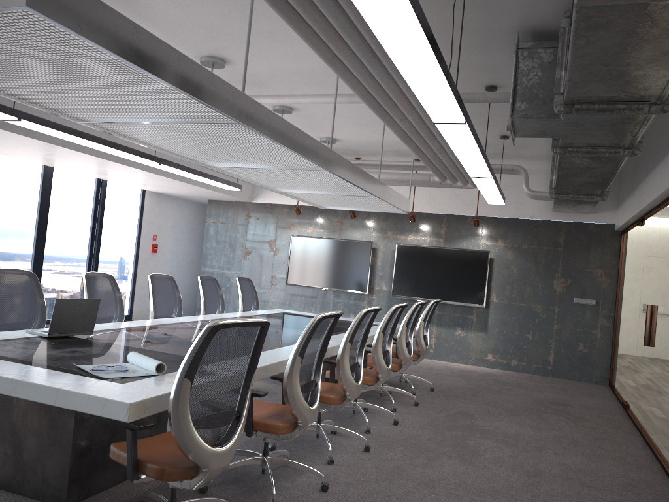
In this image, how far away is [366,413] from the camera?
5.84 metres

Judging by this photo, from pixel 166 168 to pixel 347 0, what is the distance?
4.77m

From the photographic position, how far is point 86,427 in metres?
3.20

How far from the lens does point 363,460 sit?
14.4 feet

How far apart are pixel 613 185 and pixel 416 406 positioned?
5.31 m

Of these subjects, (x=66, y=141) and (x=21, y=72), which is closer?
(x=21, y=72)

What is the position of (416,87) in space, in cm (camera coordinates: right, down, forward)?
(44, -89, 314)

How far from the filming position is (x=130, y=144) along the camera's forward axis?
8.04 meters

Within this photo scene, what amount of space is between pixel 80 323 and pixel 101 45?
237cm

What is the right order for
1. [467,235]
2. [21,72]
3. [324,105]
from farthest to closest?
[467,235]
[324,105]
[21,72]

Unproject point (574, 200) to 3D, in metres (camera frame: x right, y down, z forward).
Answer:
(3.33, -0.70, 8.03)

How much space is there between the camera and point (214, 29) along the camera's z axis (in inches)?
195

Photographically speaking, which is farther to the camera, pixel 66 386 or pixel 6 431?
pixel 6 431

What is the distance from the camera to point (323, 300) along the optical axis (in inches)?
424

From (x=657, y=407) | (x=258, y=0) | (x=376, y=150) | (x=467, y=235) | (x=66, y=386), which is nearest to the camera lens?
(x=66, y=386)

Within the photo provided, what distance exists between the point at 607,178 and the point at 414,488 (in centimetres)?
413

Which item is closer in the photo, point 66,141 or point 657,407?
point 657,407

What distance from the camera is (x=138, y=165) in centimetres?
821

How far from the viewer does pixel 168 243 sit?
12.0 meters

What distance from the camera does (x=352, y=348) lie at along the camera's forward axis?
15.2 ft

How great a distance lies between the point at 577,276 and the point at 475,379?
8.21 ft

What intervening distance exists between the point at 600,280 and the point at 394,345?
11.6 feet

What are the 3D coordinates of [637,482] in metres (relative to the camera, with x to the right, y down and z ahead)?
(2.37, 1.80, 4.52)
